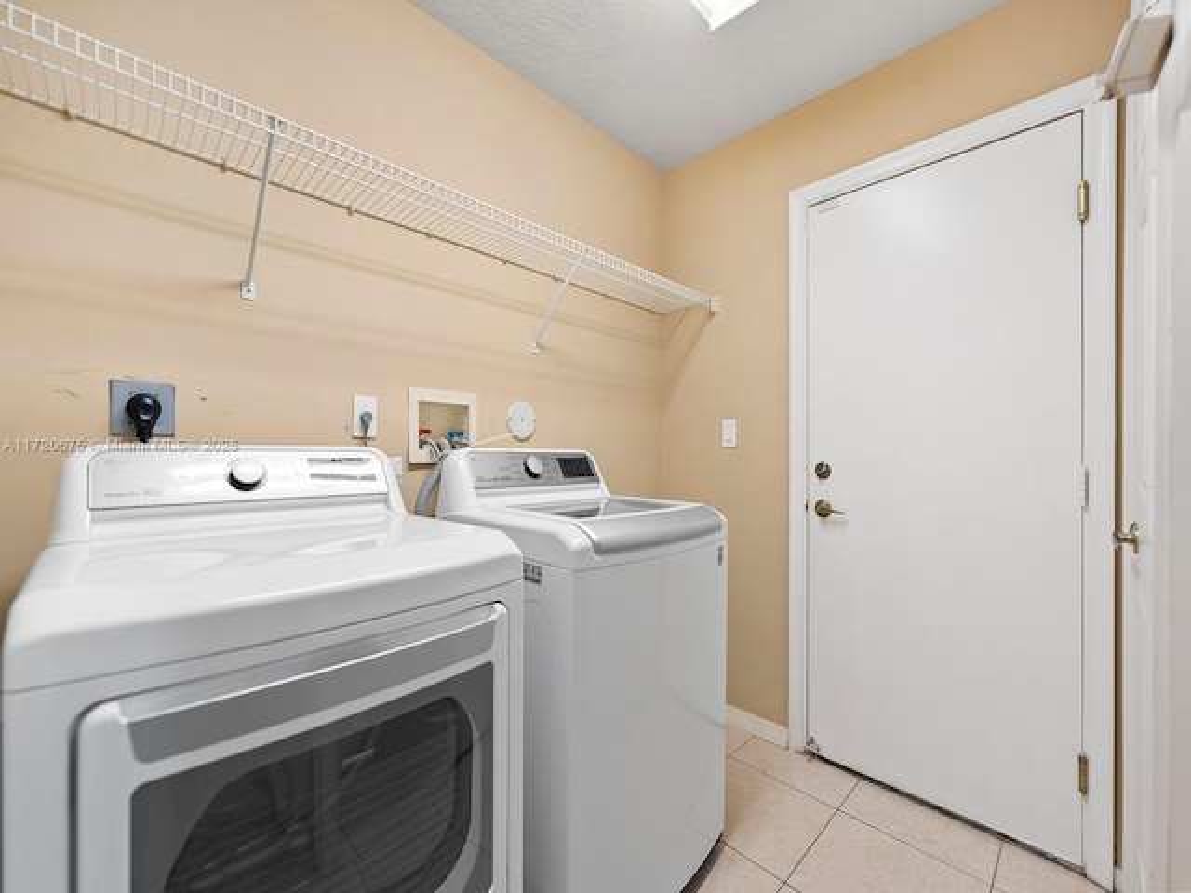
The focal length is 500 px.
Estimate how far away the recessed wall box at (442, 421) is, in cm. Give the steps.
Opposite edges: (430, 388), (430, 464)
Physical size ~ 25.6 cm
Size in the image = 464 - 388 = 76 px
Distance from the camera = focal length * physical size / size in the image = 500 * 25.6 / 76 = 168.4 cm
